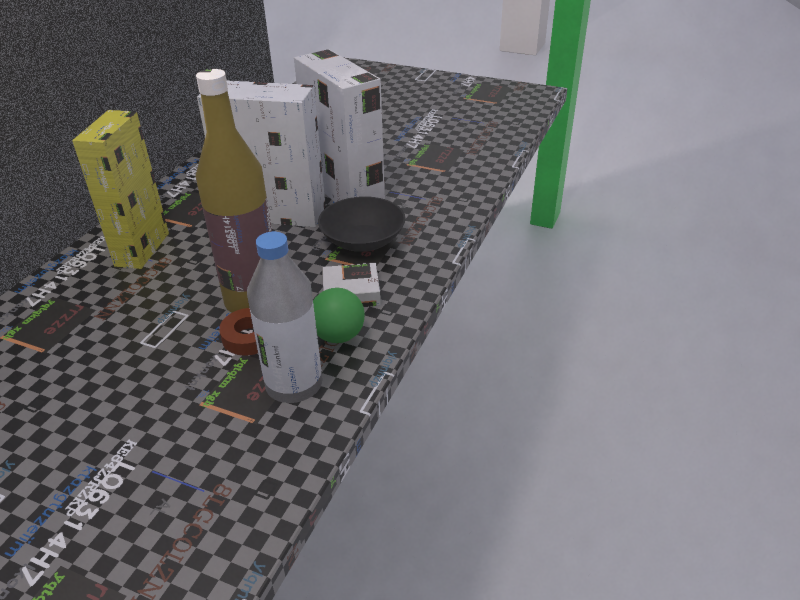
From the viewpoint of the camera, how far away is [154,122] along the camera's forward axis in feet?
4.566

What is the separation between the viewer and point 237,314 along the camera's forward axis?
2.883ft

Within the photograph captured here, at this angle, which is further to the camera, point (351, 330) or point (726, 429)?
point (726, 429)

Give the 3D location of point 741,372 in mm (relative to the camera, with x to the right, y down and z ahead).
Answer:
(849, 180, 1763)

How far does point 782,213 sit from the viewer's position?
2329mm

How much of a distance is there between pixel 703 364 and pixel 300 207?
1.212 m

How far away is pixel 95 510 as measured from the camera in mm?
682

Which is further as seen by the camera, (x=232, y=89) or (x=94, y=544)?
(x=232, y=89)

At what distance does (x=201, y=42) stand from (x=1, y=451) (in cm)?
100.1

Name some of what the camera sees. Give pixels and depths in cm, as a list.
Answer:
- ball [338,315]: 81.9 cm
- bottle [230,193]: 79.4 cm

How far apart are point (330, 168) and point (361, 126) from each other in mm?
105

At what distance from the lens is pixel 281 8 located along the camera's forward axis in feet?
13.644

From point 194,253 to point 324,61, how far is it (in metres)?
0.338

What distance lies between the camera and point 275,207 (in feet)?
3.459

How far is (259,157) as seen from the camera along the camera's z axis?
1.005 m

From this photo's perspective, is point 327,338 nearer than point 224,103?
No

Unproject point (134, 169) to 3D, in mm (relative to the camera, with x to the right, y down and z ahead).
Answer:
(-354, -174, 946)

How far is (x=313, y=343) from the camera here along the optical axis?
759mm
